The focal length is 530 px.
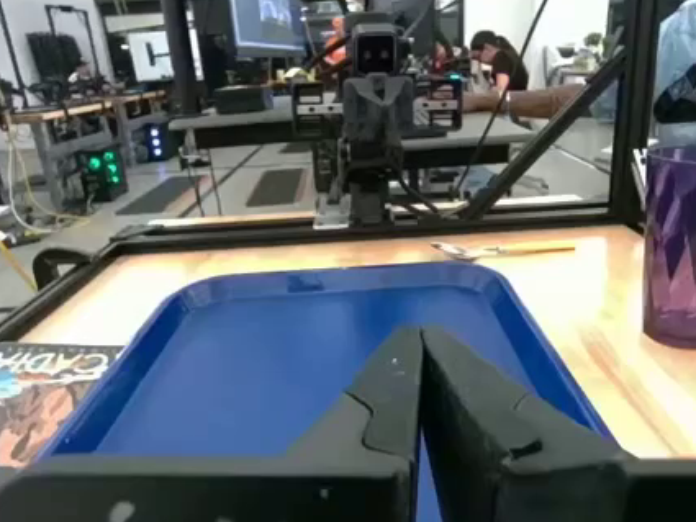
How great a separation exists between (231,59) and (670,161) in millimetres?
996

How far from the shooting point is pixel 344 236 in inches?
30.24

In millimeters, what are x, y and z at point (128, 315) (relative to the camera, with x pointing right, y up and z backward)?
(-239, -59, -587)

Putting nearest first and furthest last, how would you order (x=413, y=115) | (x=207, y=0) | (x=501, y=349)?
(x=501, y=349), (x=413, y=115), (x=207, y=0)

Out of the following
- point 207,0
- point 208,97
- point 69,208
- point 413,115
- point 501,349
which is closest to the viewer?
point 501,349

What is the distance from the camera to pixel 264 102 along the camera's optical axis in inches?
47.40

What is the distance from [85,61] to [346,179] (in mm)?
5884

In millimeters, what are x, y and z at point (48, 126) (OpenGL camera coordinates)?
(-2690, 1208, -4857)

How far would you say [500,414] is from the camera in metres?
0.07

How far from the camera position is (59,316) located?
595 millimetres

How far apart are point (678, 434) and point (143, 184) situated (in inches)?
232.89

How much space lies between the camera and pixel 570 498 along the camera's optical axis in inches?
1.66

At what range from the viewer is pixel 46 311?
60.1 cm

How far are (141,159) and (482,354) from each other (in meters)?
6.53

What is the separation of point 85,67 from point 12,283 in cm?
308.2

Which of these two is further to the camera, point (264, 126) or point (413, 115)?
point (264, 126)

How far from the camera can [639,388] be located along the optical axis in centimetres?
38.8

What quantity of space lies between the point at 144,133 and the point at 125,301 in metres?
6.20

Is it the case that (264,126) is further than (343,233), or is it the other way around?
(264,126)

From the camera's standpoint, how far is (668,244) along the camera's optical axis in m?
0.41

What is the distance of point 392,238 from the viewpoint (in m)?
0.77

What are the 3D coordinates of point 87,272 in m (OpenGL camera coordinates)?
(-0.335, -0.015, -0.695)

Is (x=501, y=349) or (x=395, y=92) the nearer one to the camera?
(x=501, y=349)
